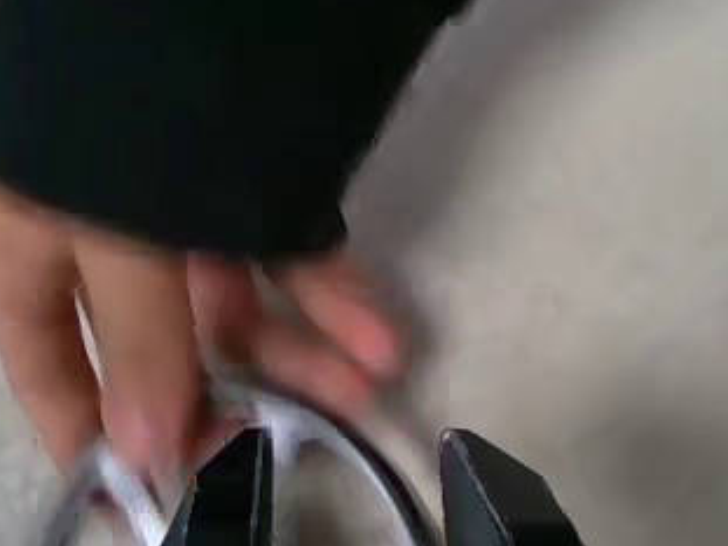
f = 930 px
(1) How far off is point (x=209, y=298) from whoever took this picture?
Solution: 7.4 inches
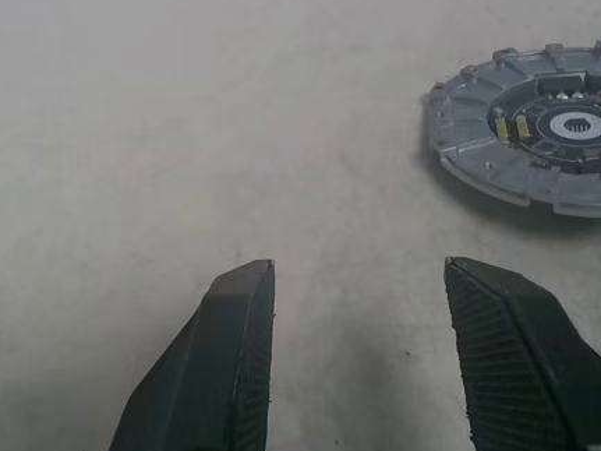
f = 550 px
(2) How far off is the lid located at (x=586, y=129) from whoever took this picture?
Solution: 5.8 inches
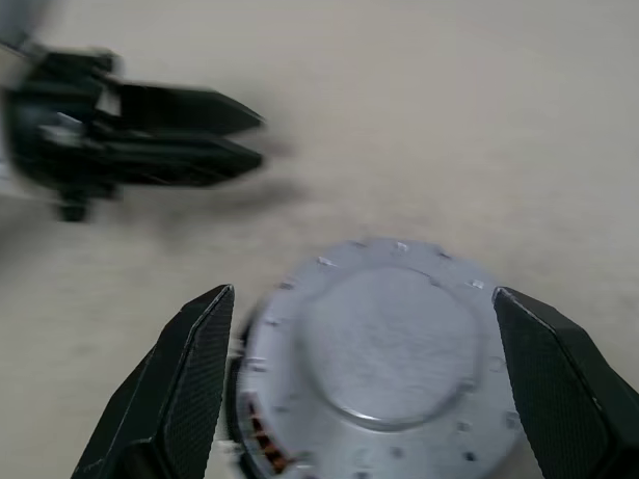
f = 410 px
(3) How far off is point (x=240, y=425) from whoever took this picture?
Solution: 4.3 inches
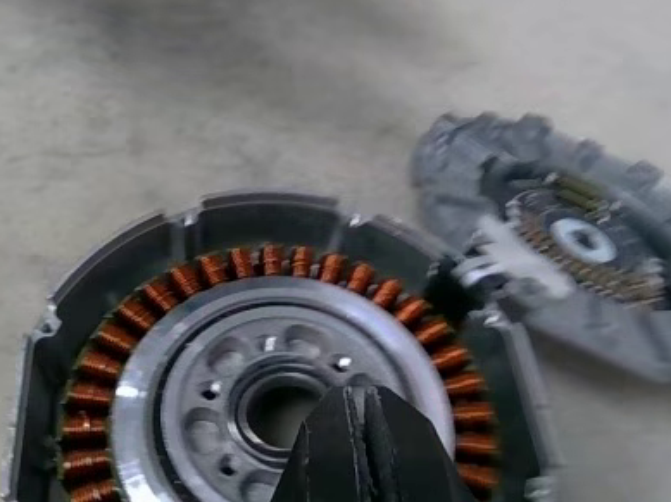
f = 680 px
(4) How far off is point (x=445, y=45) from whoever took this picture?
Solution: 9.7 inches
